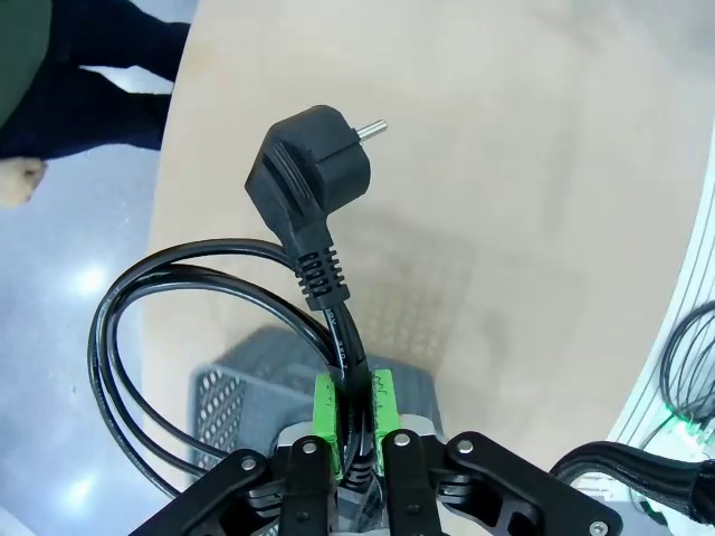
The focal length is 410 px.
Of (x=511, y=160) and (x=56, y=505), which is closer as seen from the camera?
(x=511, y=160)

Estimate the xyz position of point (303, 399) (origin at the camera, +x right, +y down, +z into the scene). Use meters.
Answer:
(-0.042, 0.097, 0.302)

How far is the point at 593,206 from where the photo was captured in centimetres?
35.2

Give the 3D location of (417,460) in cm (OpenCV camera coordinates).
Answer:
(1.5, 4.6, 9.1)

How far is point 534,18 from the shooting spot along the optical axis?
12.35 inches

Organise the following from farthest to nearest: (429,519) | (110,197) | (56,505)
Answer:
(56,505)
(110,197)
(429,519)

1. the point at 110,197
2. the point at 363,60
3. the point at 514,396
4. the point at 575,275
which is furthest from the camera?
the point at 110,197

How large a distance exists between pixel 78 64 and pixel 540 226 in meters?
0.727

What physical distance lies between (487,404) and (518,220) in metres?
0.203

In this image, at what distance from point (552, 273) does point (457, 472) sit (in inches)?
13.09

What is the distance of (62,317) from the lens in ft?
4.956

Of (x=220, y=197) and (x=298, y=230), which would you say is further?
(x=220, y=197)

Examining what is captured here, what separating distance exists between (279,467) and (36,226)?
195.8cm

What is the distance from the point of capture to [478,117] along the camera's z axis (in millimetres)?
348

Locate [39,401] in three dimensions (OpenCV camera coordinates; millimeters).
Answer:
(-1799, 726, 1702)

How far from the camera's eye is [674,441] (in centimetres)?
51.0

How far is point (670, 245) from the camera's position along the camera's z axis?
0.346 metres

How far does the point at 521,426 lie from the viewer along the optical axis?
0.419m

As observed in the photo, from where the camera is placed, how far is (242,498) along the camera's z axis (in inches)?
3.47

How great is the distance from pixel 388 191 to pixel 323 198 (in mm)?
262

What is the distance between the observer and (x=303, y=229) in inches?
4.88

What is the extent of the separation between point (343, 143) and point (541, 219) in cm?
30.2

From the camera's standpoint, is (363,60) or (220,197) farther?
(220,197)
